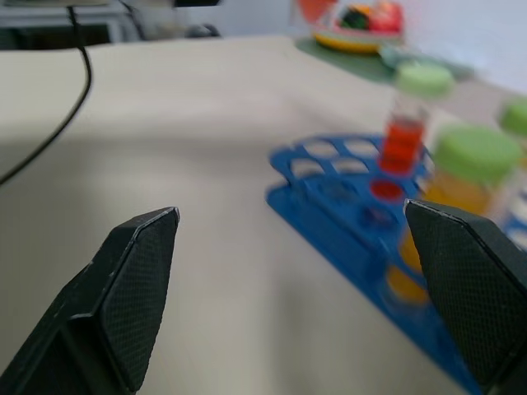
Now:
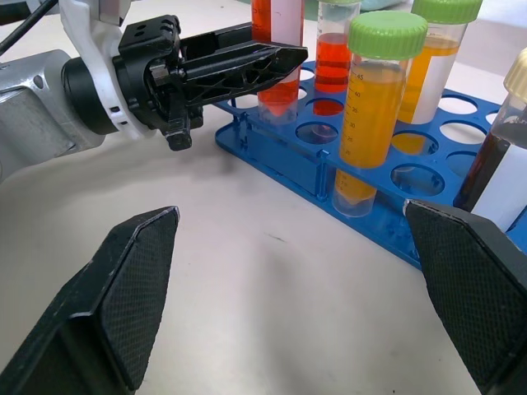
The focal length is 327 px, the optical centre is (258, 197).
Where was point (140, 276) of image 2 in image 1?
on the gripper
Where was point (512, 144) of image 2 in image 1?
out of view
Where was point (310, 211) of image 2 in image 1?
[353, 295]
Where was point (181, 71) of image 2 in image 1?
moved
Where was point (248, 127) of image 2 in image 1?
[303, 196]
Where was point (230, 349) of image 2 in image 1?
out of view
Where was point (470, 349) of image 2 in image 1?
on the gripper
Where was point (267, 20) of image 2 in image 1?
moved
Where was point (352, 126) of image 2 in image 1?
hidden
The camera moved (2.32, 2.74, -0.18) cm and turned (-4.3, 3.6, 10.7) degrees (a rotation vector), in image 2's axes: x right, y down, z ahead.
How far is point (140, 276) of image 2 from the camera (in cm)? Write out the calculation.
In image 1: it moves with the camera, so can't triangulate
Depth: about 7.1 cm
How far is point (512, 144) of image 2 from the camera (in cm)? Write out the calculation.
In image 1: out of view, so can't triangulate
Depth: about 12.1 cm
